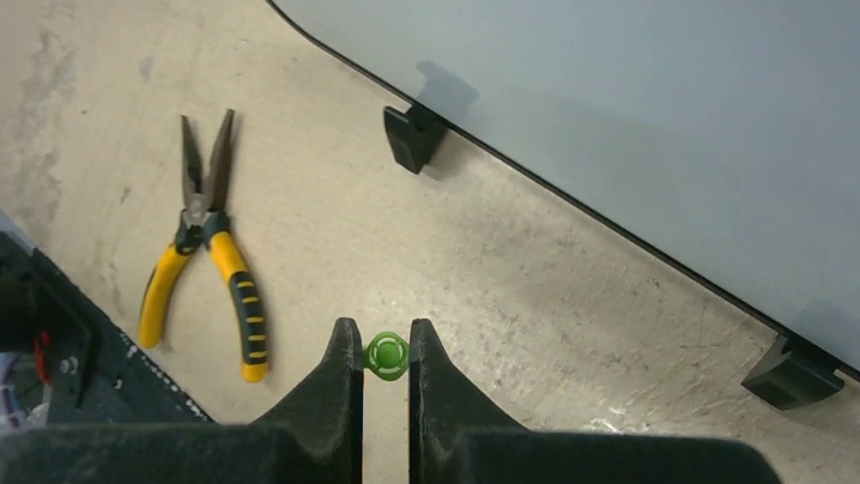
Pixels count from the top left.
Quick one: lateral offset from the jaws to the whiteboard at (685, 100)?
98 millimeters right
How far in front of the tool tip does the whiteboard at (685, 100) sit along the gripper's pointing direction, ignoring sideways offset?
76 millimeters
find the forward offset of the pliers at (203, 229) from the fingertips along the tool axis
141 millimeters
